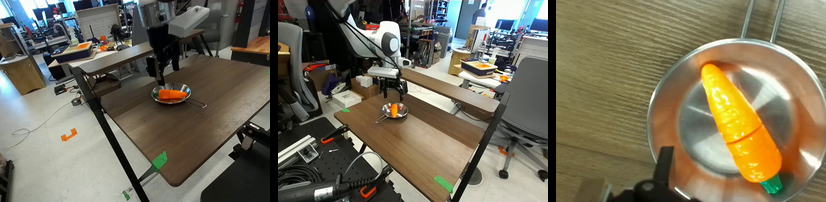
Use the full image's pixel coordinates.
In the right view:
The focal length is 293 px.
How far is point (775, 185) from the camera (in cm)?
23.3
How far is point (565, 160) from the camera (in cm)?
27.3
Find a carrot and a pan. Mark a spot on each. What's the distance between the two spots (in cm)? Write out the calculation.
Carrot: at (741, 126), depth ≈ 21.3 cm
Pan: at (809, 113), depth ≈ 22.4 cm
Gap in the image plane ≈ 5.4 cm
Depth gap = 22.4 − 21.3 = 1.1 cm
Total distance = √(gap in the image plane² + depth gap²) = √(5.4² + 1.1²) = 5.5 cm
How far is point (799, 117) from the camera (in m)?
0.235
